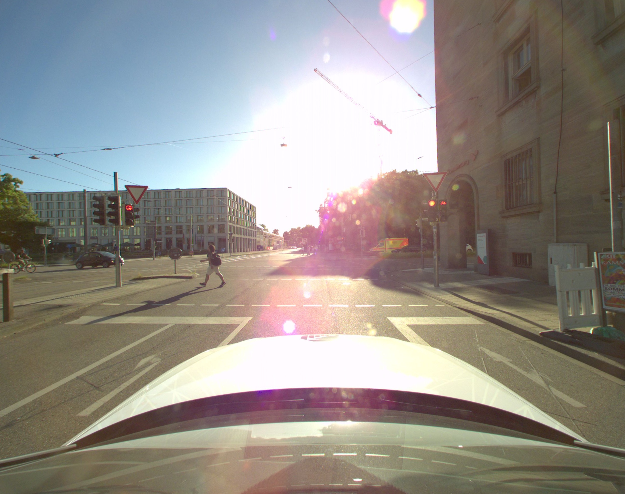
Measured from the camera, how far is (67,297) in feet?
23.8

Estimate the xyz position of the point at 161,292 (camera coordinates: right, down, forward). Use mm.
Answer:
(-5368, 1597, 8090)

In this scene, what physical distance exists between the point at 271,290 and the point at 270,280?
252 cm

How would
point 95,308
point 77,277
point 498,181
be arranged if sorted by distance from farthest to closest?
point 77,277
point 498,181
point 95,308

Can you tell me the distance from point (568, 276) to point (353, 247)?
6884 cm

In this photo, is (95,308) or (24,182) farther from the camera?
(24,182)

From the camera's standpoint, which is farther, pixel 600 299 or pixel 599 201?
pixel 599 201

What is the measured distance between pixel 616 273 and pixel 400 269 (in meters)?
11.9

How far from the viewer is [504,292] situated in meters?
6.84

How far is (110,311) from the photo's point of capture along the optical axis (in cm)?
582

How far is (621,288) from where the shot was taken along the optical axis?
3.45 metres

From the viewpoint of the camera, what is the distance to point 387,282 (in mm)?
10290

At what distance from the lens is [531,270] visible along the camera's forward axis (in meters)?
8.20

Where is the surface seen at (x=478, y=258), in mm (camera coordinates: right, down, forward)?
(7279, 561, 10551)

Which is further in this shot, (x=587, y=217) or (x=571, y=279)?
(x=587, y=217)

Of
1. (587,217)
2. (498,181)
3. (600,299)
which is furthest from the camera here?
(498,181)

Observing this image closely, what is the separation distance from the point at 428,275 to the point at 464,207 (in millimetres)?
5486

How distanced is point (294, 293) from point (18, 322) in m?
6.06

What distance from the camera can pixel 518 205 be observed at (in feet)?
28.4

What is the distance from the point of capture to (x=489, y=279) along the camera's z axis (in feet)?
29.0

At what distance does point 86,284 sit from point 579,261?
54.3ft

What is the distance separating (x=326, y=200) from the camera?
51.5 meters

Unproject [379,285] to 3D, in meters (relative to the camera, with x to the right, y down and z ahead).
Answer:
(2.59, 1.60, 9.61)
